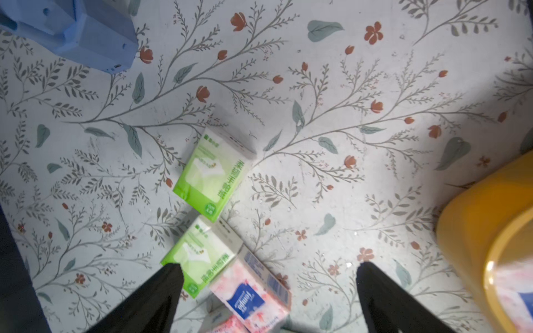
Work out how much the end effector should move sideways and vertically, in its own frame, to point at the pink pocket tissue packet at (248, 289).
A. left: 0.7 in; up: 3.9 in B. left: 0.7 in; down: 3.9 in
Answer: B. left: 0.7 in; down: 3.9 in
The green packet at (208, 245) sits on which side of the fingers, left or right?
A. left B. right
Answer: A. left
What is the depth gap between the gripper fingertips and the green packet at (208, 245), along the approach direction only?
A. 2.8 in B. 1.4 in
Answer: A. 2.8 in
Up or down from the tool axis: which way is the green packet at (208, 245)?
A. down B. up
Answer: A. down
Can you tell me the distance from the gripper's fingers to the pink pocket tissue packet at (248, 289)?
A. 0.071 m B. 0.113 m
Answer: B. 0.113 m
